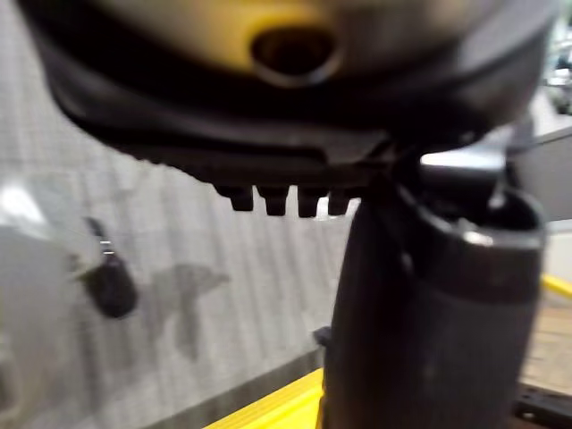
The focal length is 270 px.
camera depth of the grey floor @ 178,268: 23.1 inches.
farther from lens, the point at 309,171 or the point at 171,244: The point at 171,244.
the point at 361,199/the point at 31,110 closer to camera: The point at 361,199.
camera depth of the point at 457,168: 2.0 inches.
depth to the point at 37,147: 19.1 inches.
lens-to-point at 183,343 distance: 22.2 inches.
